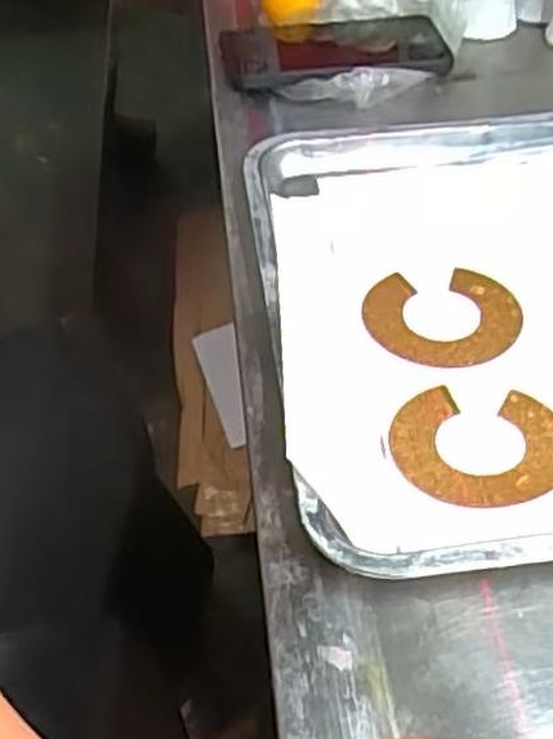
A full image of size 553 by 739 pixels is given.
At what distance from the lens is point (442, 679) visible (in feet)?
1.017

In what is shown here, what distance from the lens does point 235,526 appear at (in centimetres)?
114.4

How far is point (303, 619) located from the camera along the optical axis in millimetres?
328

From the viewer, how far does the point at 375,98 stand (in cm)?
65.7

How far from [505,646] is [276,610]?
0.094 metres

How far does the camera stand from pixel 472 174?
0.574m

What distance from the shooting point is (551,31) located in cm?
73.7

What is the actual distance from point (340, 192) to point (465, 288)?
119mm

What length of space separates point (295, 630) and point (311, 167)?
1.118 feet

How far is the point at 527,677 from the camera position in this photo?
30.9cm

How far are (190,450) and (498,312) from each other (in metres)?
0.826

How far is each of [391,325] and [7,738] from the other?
11.74 inches

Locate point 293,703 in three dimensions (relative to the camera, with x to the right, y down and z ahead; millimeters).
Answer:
(6, 126, 300)

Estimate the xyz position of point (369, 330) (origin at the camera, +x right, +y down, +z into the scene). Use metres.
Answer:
(0.050, -0.016, 0.466)

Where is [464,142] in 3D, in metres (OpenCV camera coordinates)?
(0.122, -0.137, 0.588)

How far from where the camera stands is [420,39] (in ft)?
2.500

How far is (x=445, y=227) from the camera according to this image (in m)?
0.533

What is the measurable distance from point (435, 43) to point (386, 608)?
0.554 m
